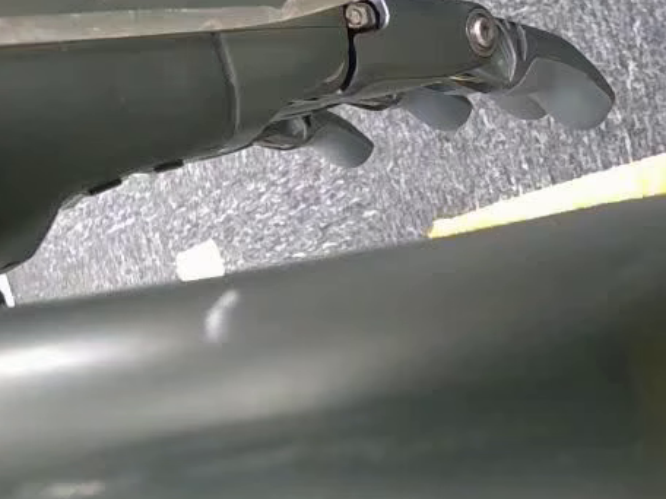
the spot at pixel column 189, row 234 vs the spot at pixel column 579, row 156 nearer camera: The spot at pixel column 579, row 156.
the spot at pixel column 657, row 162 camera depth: 558 mm.
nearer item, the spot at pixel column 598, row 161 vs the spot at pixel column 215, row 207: The spot at pixel column 598, row 161.
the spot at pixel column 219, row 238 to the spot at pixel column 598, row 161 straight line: 624 mm.
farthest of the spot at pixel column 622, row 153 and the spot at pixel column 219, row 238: The spot at pixel column 219, row 238.
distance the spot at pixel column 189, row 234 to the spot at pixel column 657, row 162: 760 mm.
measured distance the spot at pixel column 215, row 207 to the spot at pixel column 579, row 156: 599 mm.
